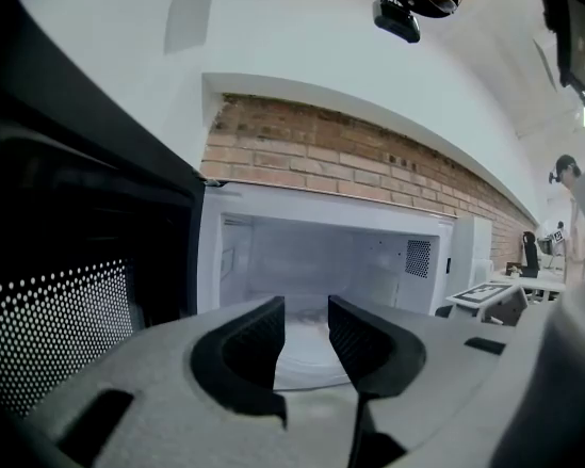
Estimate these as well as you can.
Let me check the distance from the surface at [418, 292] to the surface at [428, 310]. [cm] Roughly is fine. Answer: about 3 centimeters
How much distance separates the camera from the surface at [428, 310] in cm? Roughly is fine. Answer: about 18 centimeters
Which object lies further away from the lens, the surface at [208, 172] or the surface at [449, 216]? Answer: the surface at [208, 172]
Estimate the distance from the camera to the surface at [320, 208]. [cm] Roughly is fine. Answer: about 16 centimeters
